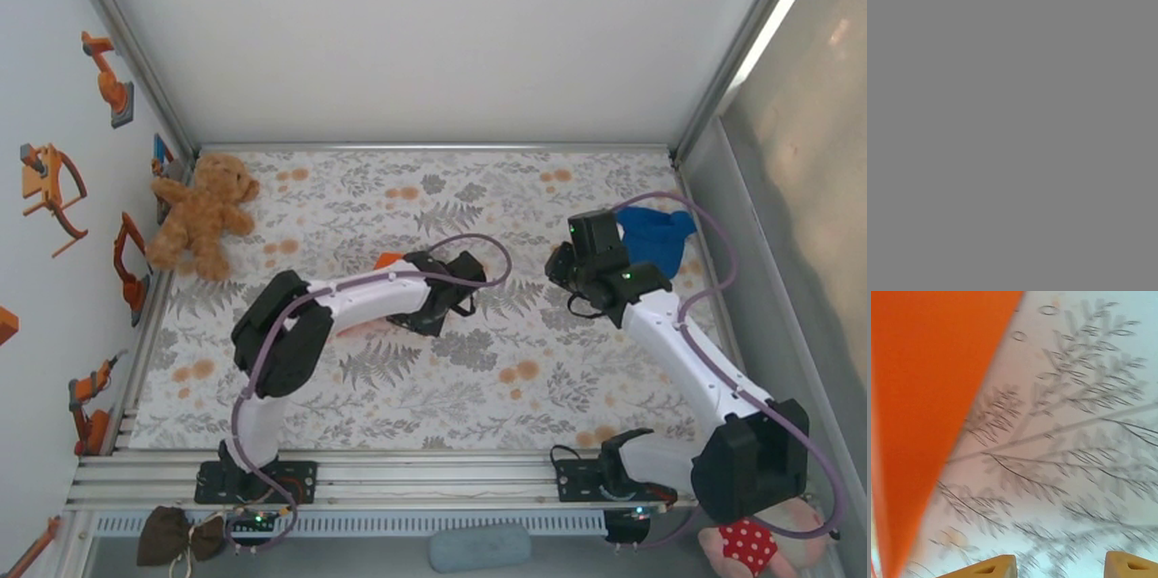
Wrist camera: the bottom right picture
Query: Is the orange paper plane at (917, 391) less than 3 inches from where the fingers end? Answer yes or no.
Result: no
